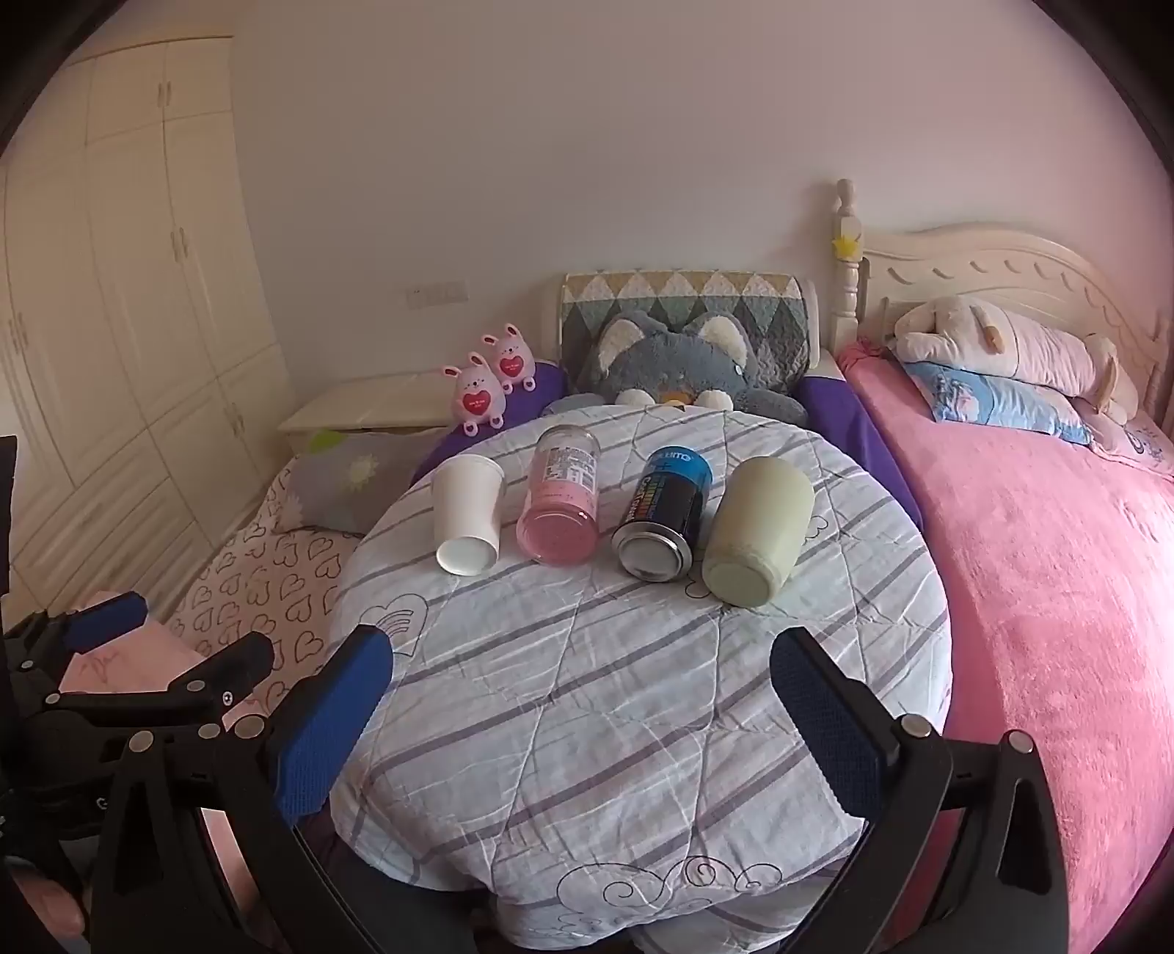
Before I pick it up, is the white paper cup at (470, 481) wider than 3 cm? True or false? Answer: True.
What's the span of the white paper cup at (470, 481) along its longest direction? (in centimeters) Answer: 11 cm.
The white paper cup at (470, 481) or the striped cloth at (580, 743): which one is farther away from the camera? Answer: The white paper cup.
